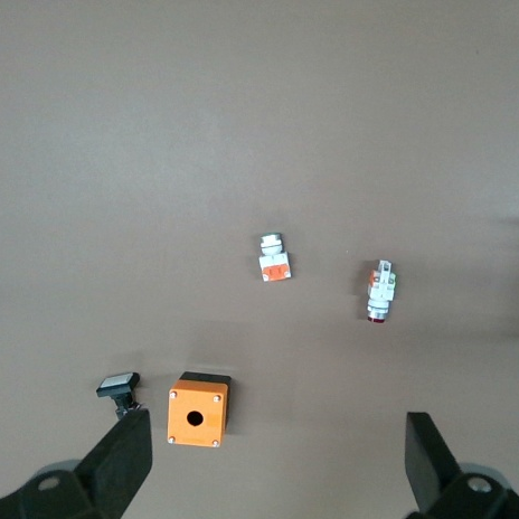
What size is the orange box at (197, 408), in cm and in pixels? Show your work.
True span ≈ 9.4 cm
Edges: (193, 444), (201, 374)
Span in the image = √((201 - 193)² + (444 - 374)²) = 70 px
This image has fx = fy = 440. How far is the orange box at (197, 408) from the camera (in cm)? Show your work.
Distance from the camera = focal length × true span / span in the image = 440 × 9.4 / 70 = 59.1 cm
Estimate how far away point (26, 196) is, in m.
0.592
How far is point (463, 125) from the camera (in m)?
0.581
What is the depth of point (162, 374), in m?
0.631
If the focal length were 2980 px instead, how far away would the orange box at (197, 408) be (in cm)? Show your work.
Distance from the camera = focal length × true span / span in the image = 2980 × 9.4 / 70 = 400.2 cm
